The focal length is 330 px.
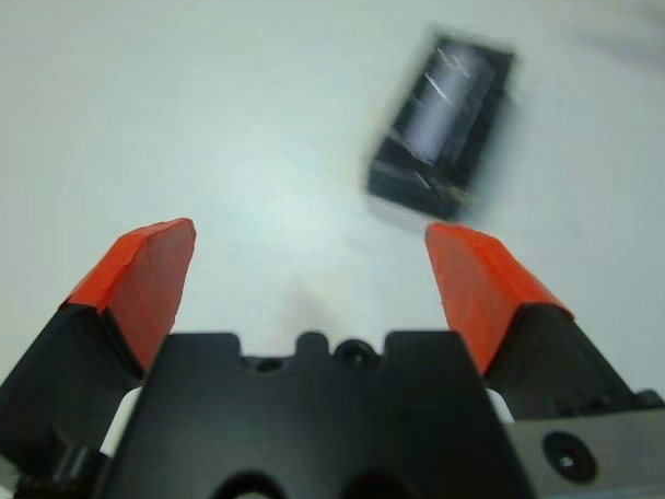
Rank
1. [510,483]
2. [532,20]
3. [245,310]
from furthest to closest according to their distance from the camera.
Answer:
[532,20] → [245,310] → [510,483]

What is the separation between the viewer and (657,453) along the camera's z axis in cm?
4.8

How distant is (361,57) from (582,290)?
0.768 ft

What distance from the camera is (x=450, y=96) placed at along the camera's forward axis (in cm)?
21.7

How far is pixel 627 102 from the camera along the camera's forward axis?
23.1cm

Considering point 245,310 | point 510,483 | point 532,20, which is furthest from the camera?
point 532,20

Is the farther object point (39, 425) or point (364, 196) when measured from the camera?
point (364, 196)

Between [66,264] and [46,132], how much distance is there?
0.159 metres

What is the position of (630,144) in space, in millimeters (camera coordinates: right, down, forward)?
(187, -66, 216)

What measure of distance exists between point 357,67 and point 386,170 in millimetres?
129

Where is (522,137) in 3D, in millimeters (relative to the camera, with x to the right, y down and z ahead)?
(125, -74, 228)

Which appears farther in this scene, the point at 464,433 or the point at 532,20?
the point at 532,20

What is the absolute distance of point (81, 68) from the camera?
332mm

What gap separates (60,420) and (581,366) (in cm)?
10.3

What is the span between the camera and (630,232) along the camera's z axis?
0.191 meters

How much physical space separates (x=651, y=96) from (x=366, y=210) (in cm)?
21.1

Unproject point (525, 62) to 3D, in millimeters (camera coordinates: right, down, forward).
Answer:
(144, -139, 258)

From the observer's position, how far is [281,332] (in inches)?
7.26

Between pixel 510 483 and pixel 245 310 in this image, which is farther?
pixel 245 310

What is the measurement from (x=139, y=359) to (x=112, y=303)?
0.018 meters

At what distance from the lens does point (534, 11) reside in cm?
28.3

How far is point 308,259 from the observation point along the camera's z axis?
0.204 meters

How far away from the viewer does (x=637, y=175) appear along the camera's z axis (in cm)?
20.6
